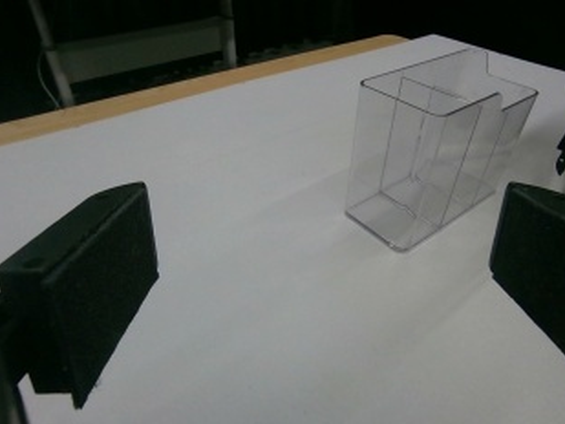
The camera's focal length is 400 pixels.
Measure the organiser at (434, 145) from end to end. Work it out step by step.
Physical span ≈ 16.1 cm
Opposite edges: (382, 240), (466, 49)
Apparent span = √((466 - 382)² + (240 - 49)²) = 209 px
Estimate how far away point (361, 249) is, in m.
0.278
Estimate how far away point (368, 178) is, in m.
0.269
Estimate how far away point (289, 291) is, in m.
0.247
